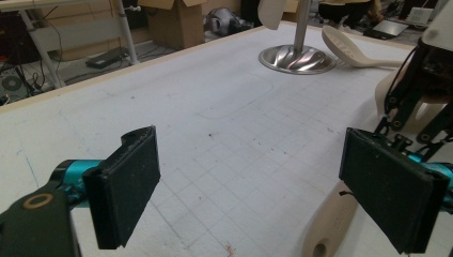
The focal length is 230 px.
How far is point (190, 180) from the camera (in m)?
0.226
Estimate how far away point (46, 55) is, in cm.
155.2
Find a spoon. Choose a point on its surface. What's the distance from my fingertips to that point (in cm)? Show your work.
Where the fingertips would meet: at (246, 143), depth ~ 11.4 cm
Spoon: at (353, 50), depth ~ 43.5 cm
Ahead = object depth - fingertip depth = 43.5 - 11.4 = 32.1 cm
Right of the fingertips ~ 22.9 cm
Down from the fingertips ~ -15.3 cm
Distance = sqrt(ahead**2 + right**2 + down**2) = sqrt(32.1**2 + 22.9**2 + (-15.3)**2) = 42.3 cm
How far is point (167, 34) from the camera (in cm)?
228.5
